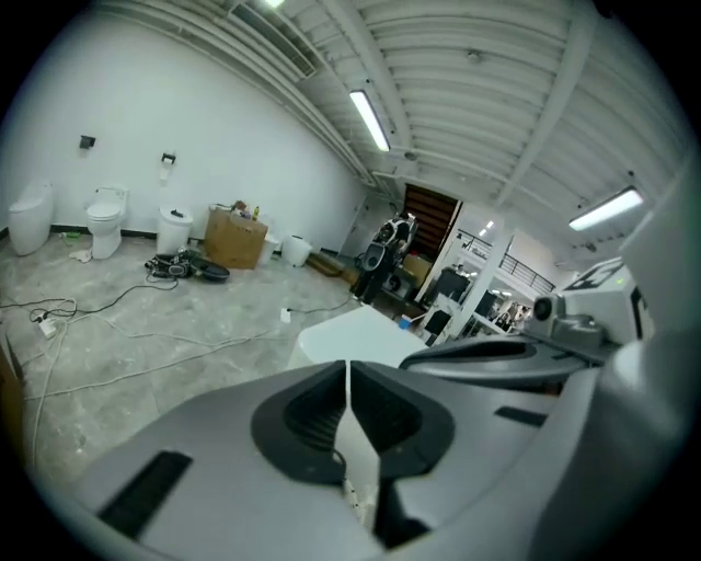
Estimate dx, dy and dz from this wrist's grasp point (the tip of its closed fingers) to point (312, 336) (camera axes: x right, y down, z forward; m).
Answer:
(-0.140, 0.160, 0.479)

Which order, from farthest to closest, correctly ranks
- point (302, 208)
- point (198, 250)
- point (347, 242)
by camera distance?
point (347, 242), point (302, 208), point (198, 250)

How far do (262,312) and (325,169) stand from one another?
3.155 m

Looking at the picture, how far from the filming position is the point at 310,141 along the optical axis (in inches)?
97.56

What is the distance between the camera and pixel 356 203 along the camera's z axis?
4.530 meters

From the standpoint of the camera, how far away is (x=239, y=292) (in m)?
1.523

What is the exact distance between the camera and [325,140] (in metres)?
2.535

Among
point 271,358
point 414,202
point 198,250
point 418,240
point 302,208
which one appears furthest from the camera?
point 418,240

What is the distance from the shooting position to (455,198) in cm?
280.7

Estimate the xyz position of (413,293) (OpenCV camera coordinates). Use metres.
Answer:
(1.389, 0.282, 3.349)

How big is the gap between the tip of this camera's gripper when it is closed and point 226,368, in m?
1.087

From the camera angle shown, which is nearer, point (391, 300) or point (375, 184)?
point (391, 300)

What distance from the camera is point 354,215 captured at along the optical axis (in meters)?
4.742

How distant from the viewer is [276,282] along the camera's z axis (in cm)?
214.2

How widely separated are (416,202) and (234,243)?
3.950m

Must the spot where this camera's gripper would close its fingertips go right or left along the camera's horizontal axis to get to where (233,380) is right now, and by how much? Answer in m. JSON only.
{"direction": "left", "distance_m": 0.652}

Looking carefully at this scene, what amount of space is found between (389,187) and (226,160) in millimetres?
3725

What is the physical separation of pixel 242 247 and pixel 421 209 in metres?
3.888

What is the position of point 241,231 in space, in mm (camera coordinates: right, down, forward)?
(-1289, -584, 1753)

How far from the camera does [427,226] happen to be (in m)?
4.014

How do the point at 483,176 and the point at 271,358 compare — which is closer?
the point at 271,358

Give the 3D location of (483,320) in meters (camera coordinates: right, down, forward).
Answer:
(2.323, 0.698, 2.315)

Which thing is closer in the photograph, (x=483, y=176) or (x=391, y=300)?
(x=483, y=176)

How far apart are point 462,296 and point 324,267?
2907 millimetres

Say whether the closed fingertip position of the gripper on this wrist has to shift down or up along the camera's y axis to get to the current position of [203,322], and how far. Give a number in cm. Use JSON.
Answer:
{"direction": "down", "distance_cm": 26.0}

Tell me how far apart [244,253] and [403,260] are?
9.048 feet

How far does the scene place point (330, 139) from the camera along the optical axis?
8.241 ft
